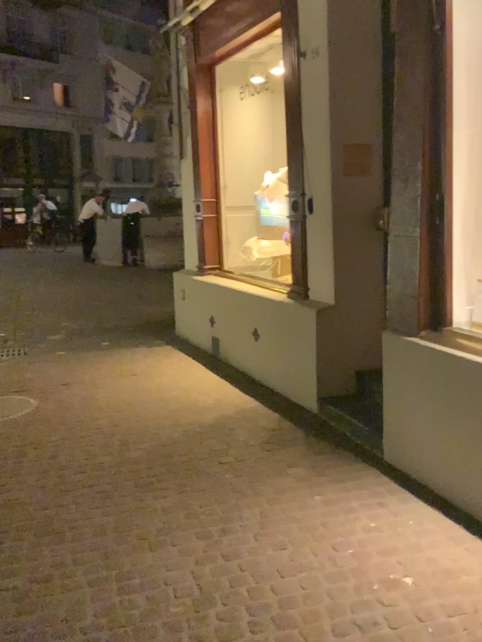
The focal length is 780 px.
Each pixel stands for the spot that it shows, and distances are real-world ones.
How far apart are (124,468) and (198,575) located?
132 centimetres

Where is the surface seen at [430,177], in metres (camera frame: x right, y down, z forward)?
(0.93, -0.71, 3.80)

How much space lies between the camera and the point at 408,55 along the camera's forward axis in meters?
3.78

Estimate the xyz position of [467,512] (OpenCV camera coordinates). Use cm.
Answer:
(100, 84, 351)

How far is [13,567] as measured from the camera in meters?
3.27

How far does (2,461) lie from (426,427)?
7.87 ft

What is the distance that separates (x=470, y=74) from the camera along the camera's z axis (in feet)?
12.1

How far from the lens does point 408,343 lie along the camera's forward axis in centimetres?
387

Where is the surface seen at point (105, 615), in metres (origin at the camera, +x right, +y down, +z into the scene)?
(-0.48, 1.05, 2.87)

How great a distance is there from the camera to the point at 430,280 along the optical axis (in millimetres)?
3910

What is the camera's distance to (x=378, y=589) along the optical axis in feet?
9.50

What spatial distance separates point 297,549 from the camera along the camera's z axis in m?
3.25

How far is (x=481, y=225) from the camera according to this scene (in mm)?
3784

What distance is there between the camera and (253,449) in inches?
178

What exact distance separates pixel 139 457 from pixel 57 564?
1.25 metres
